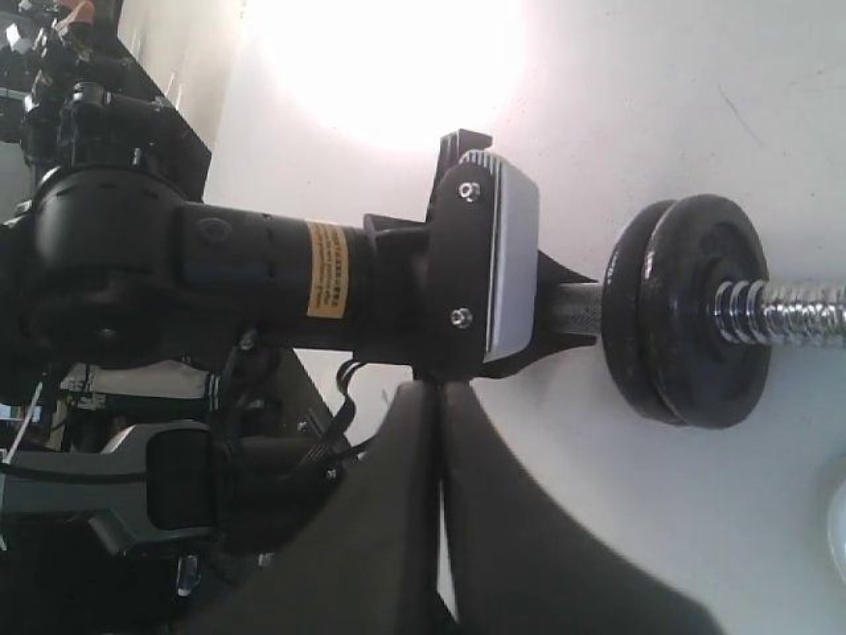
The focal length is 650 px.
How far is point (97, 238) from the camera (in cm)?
23.2
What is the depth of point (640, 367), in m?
0.213
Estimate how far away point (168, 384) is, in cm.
257.8
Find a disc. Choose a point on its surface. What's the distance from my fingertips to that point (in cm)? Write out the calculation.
Where the fingertips would meet: pixel (417, 460), depth: about 12.0 cm
Disc: pixel (703, 245), depth: about 21.5 cm
Forward = object depth - fingertip depth = 21.5 - 12.0 = 9.5 cm
Right of the fingertips: about 9.3 cm
Down from the fingertips: about -4.6 cm
Distance = sqrt(forward^2 + right^2 + down^2) = sqrt(9.5^2 + 9.3^2 + (-4.6)^2) = 14.1 cm
